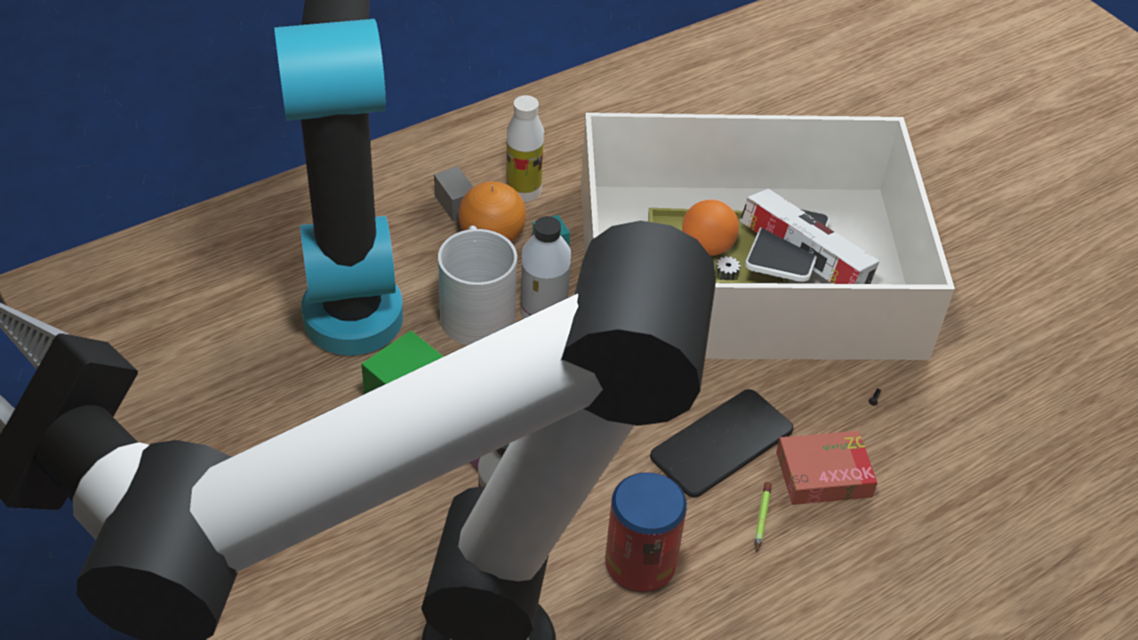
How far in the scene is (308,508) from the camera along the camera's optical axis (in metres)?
0.976

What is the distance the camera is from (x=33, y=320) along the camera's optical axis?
111.8 cm

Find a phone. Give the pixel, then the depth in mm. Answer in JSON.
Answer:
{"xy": [721, 443], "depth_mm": 1576}

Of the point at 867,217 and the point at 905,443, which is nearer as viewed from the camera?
the point at 905,443

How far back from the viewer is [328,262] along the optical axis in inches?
61.65

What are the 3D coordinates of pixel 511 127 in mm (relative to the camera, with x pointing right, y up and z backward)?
(-71, 238, -1769)

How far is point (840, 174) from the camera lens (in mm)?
1860

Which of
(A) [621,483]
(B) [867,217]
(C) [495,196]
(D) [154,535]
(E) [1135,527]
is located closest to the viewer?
(D) [154,535]

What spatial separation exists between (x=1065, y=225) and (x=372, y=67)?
0.976 meters

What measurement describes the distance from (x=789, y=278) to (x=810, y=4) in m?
0.651

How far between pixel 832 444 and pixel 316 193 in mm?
614

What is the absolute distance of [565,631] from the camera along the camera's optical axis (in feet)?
4.648

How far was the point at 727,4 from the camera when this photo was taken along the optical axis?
3337 millimetres

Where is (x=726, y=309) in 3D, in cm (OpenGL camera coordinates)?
(17.7, 1.1, -161.0)

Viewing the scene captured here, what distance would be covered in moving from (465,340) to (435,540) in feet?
0.894

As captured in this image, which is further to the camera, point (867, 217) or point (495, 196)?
point (867, 217)

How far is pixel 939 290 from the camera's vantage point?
5.241 ft

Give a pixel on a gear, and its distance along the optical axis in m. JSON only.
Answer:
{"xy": [727, 268], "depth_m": 1.739}

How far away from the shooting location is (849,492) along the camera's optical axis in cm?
153.1
